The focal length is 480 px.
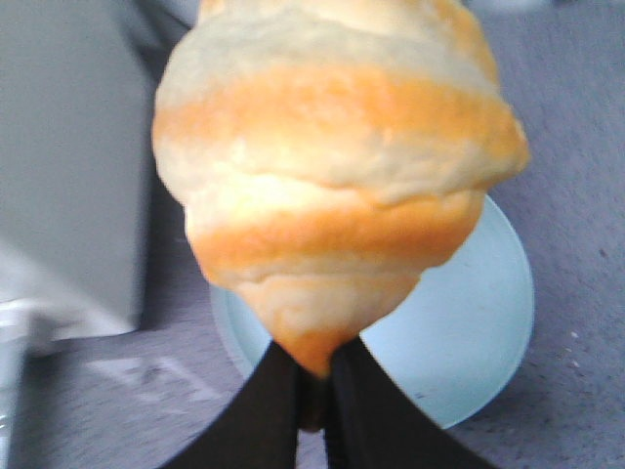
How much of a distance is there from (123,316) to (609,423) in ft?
0.965

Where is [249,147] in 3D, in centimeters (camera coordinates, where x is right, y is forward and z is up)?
(-1.4, 10.0, 1.6)

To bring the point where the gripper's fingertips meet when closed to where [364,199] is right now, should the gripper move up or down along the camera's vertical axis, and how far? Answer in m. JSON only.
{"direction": "up", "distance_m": 0.037}

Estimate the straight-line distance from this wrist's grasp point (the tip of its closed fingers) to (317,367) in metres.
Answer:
0.012

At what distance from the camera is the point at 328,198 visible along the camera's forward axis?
102 millimetres

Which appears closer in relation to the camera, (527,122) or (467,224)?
(467,224)

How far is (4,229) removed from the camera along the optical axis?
0.186m

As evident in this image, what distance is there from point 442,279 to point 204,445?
11.13 inches

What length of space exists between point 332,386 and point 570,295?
28.8 centimetres

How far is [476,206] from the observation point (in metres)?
0.117

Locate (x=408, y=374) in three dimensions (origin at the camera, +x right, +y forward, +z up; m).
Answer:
(0.058, 0.302, -0.094)

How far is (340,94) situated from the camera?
0.100m

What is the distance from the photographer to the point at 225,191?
0.103 m

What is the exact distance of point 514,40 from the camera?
448 mm

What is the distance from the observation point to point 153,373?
1.039 ft

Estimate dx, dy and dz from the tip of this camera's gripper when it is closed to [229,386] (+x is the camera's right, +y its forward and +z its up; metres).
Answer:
(-0.057, 0.193, -0.073)

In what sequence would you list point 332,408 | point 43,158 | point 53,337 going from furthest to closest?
point 53,337 > point 43,158 > point 332,408

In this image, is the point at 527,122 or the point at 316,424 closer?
the point at 316,424

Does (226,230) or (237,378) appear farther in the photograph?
(237,378)

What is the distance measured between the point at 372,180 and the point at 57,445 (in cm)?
30.0

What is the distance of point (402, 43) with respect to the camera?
10.7 cm

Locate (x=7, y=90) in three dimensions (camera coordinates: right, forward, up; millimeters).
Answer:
(-121, 189, 53)

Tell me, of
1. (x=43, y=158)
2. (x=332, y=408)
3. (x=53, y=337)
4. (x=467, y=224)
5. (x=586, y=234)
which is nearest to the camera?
(x=332, y=408)

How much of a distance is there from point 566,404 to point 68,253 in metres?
0.290

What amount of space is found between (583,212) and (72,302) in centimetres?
34.3

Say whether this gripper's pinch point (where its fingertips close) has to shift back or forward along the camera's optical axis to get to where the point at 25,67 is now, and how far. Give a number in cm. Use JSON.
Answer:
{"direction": "forward", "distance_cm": 8.7}

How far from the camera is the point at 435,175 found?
4.18 inches
